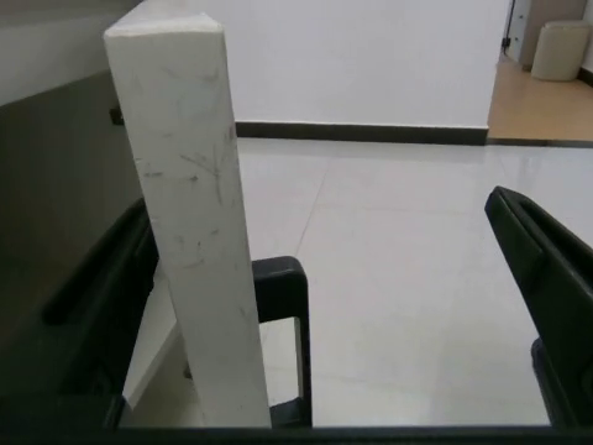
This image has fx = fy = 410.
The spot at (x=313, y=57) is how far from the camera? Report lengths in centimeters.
About 186.3 centimeters from the camera.
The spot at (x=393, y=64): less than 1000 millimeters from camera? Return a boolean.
false
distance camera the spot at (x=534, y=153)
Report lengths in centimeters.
Roughly 178.4 centimeters from the viewpoint.
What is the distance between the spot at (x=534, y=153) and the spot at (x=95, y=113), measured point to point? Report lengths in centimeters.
That's roughly 186.2 centimeters.
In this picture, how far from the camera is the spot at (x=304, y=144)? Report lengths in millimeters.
The spot at (x=304, y=144) sits about 1851 millimeters away.
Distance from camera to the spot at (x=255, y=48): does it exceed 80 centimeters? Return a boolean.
true
